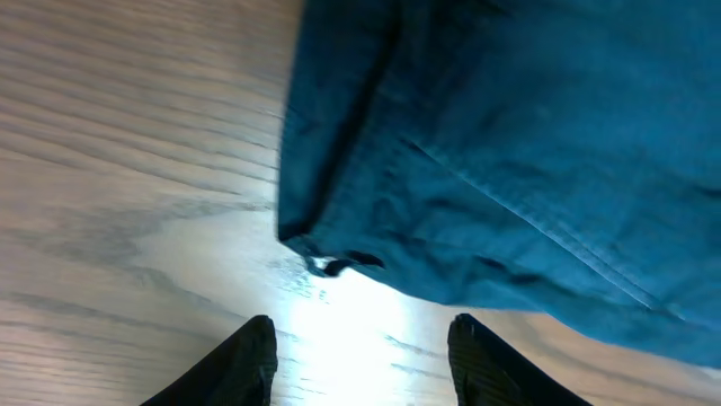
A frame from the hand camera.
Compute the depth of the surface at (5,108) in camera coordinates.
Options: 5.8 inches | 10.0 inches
5.8 inches
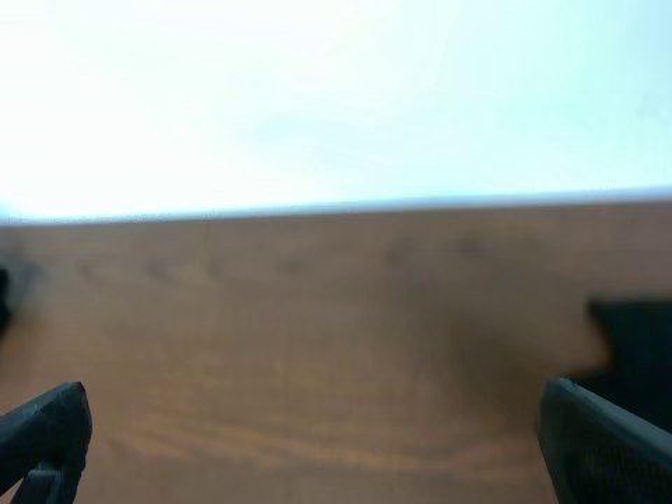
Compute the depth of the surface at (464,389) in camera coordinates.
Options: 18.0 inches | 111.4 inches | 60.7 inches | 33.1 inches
18.0 inches
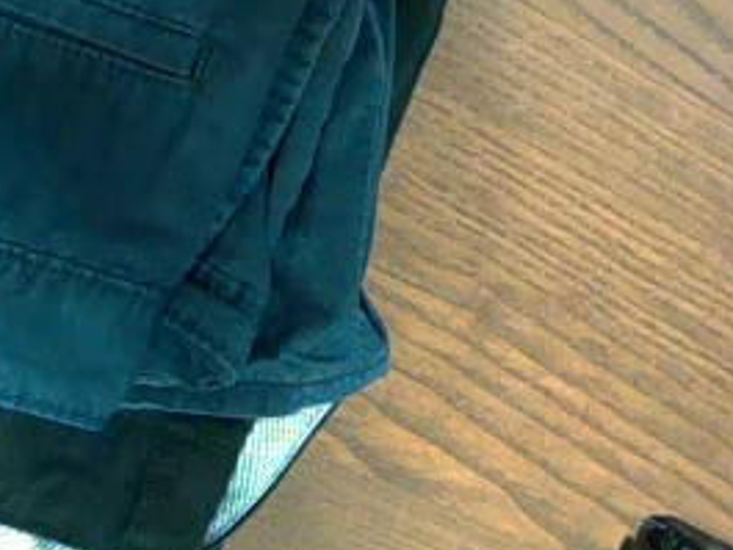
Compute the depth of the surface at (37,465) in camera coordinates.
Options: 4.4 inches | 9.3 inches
9.3 inches
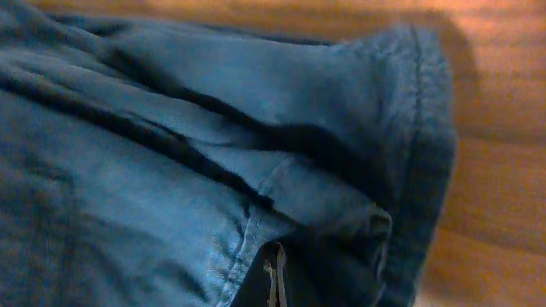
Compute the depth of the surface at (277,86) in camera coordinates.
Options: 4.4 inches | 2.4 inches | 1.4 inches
4.4 inches
